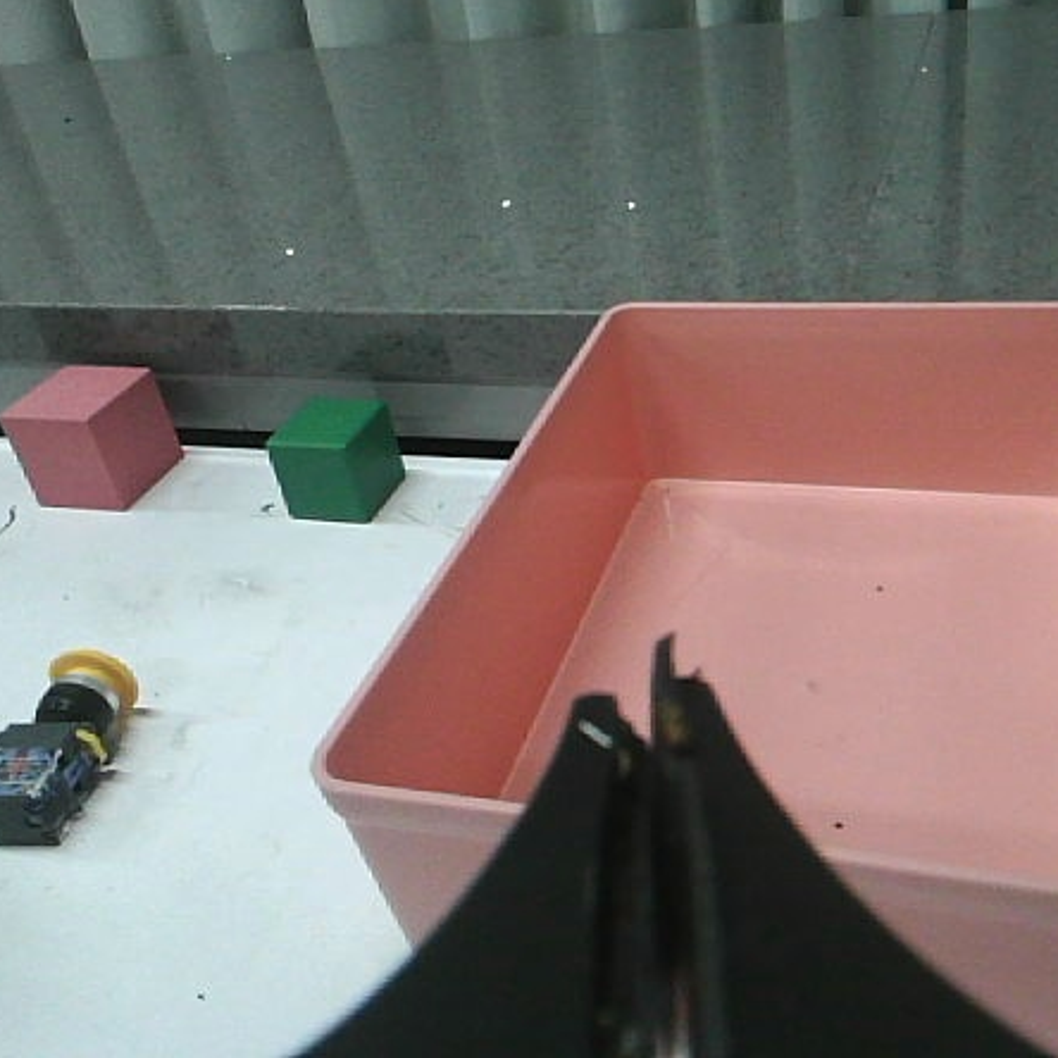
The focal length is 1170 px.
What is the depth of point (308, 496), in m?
0.632
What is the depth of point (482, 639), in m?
0.438
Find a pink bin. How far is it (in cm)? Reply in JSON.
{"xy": [882, 515], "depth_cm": 57.2}
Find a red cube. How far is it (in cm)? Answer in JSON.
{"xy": [94, 437], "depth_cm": 64.6}
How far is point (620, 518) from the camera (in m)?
0.581
